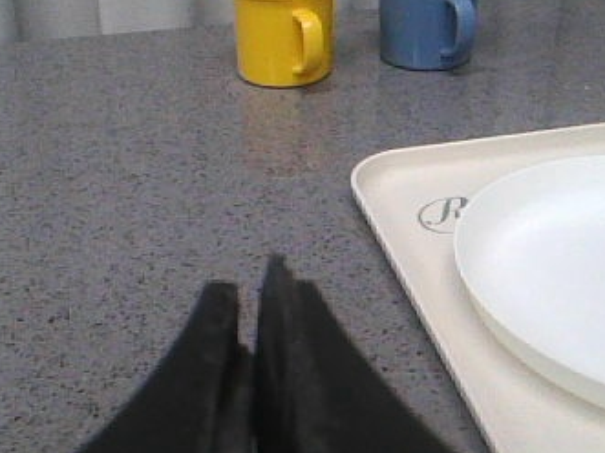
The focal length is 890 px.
Distance of the surface at (x=434, y=105) from the lens? Report lengths in cm.
Answer:
I'd say 57.8 cm.
Distance between the surface at (x=337, y=373) and the surface at (x=192, y=302) please
Report lengths in cm.
Answer:
It comes to 31.0 cm.
Which is nearer in depth, the surface at (x=200, y=50) or the surface at (x=192, y=302)?
Answer:
Should be the surface at (x=192, y=302).
From this vantage point, how far off is the surface at (x=578, y=225)? Report lengths in cm.
Answer:
44.1 cm, roughly.
Depth check: is the surface at (x=439, y=200) in front of the surface at (x=520, y=284) from the camera's point of view? (yes/no)
Answer:
no
Depth to the surface at (x=337, y=373), please. Report lengths in cm.
Answer:
Looks like 9.5 cm.
